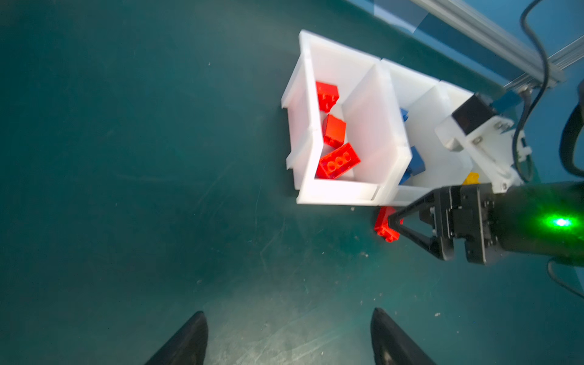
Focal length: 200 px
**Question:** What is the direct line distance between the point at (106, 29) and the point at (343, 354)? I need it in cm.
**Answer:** 43.2

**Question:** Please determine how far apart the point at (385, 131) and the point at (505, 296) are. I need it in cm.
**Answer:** 36.0

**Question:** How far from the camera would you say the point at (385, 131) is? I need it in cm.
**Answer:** 25.1

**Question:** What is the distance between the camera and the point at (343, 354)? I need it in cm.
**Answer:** 22.6

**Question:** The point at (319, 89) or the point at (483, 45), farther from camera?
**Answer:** point at (483, 45)

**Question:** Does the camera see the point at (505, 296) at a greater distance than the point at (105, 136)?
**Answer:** Yep.

